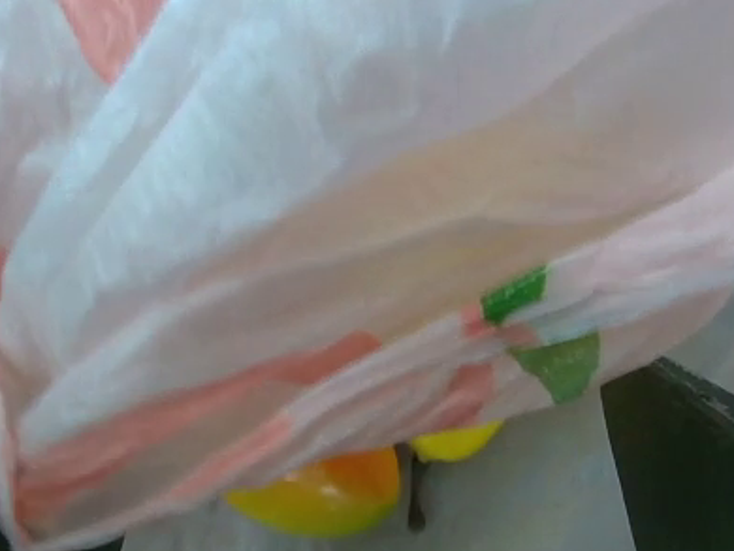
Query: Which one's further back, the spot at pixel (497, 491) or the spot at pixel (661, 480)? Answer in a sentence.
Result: Depth comparison of the spot at pixel (497, 491) and the spot at pixel (661, 480): the farther is the spot at pixel (497, 491).
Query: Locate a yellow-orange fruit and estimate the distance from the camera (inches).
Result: (332, 489), 7.8 inches
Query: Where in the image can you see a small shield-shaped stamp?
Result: I can't see the small shield-shaped stamp here.
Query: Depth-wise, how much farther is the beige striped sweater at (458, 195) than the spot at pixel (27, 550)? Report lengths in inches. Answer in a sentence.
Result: I don't see the beige striped sweater anywhere in the frame.
